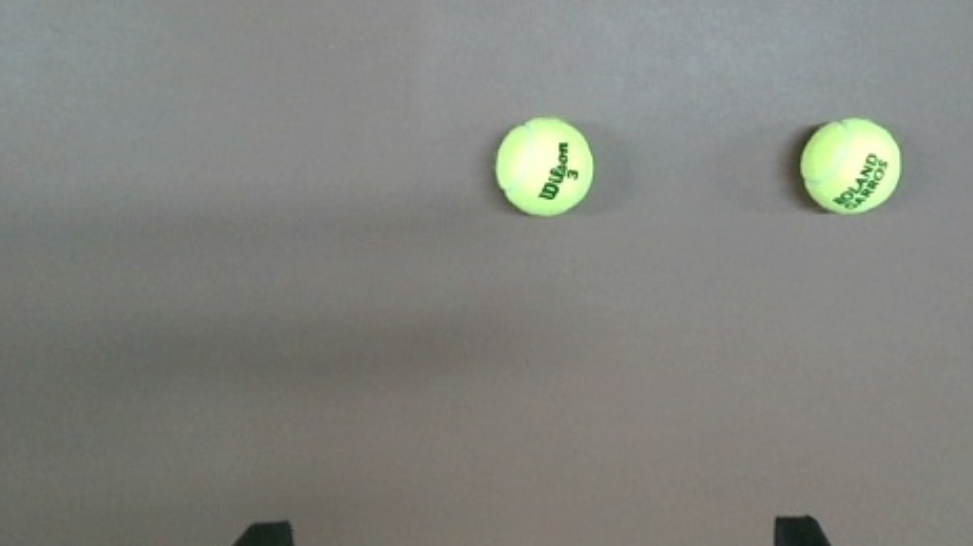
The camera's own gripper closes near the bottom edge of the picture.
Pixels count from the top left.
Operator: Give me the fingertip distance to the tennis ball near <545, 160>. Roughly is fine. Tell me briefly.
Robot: 39cm from the fingertips.
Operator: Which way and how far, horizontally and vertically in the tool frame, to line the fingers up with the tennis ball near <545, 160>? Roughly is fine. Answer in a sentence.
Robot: Go 1cm to the left and 7cm up.
